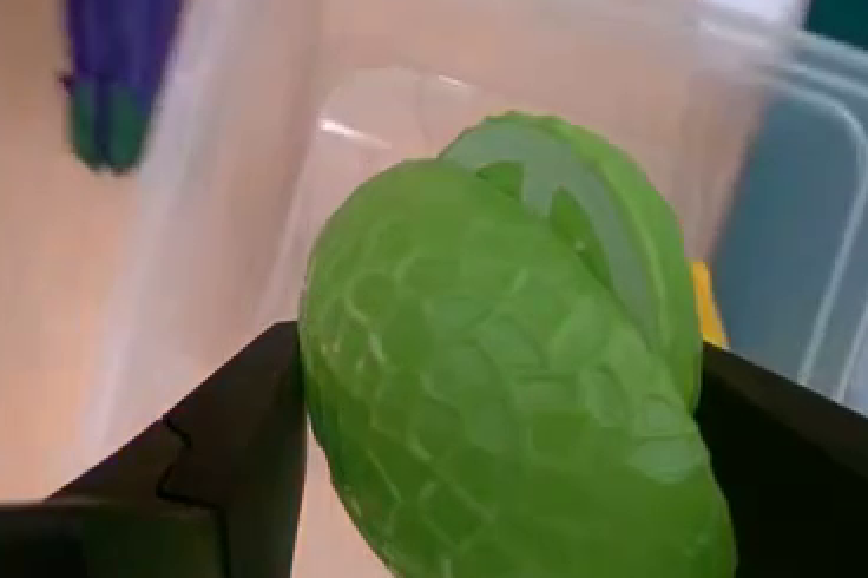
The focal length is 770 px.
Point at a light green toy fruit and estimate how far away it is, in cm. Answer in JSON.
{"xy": [505, 430], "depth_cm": 7.8}
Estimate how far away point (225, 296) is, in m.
0.237
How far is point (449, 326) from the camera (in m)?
0.083
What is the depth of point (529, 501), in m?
0.077
